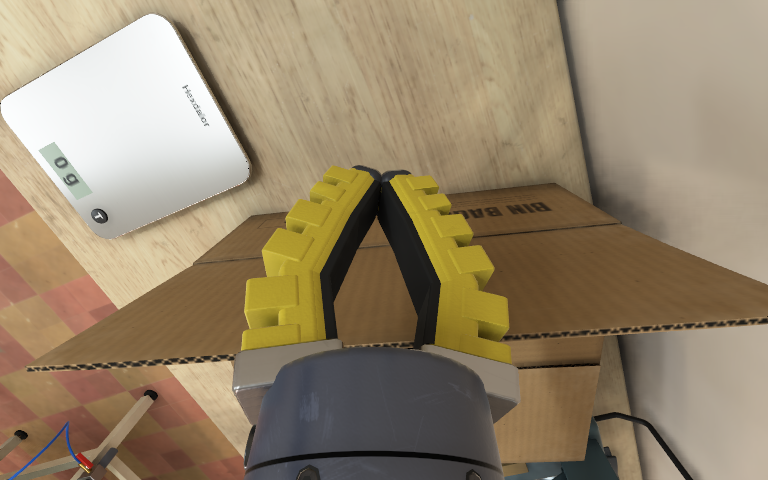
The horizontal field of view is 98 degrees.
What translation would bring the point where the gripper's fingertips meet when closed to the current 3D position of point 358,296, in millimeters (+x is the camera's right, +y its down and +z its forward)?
(-12, 40, 64)

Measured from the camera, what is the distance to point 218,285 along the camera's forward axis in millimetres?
229

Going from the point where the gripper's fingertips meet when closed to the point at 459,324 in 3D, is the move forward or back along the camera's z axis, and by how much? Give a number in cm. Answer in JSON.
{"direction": "back", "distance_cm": 4.0}

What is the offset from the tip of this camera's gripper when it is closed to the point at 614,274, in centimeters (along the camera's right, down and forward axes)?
(12.2, 2.7, 5.3)

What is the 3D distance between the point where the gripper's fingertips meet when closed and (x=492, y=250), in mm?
132

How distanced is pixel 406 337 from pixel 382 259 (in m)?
0.099

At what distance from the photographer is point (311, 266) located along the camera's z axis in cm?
8.9

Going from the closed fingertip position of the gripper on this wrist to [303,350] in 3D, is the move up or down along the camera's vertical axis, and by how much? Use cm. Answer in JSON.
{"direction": "down", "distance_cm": 3.2}

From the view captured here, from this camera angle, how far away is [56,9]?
0.325 meters

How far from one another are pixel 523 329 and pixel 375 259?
0.399ft

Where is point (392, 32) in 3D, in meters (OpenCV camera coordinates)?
(0.008, -0.196, 0.318)

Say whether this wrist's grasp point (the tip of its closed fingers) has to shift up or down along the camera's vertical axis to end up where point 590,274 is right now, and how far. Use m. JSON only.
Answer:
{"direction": "down", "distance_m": 0.027}

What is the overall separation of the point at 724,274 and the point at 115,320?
0.322m

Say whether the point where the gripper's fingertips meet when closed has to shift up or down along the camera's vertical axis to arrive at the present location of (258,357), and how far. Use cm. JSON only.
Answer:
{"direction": "down", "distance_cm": 3.3}

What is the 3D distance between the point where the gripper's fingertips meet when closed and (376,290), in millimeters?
78

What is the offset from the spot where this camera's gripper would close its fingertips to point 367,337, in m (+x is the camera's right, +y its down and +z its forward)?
(-0.005, 0.051, 0.025)

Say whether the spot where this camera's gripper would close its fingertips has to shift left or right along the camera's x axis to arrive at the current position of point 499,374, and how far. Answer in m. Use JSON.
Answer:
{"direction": "right", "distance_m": 0.027}

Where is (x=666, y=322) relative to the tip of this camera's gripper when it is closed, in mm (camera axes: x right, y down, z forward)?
(113, 41, 10)

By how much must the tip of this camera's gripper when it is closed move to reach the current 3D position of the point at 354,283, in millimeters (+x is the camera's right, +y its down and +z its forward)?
(-16, 35, 82)

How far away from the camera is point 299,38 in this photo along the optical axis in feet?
1.063
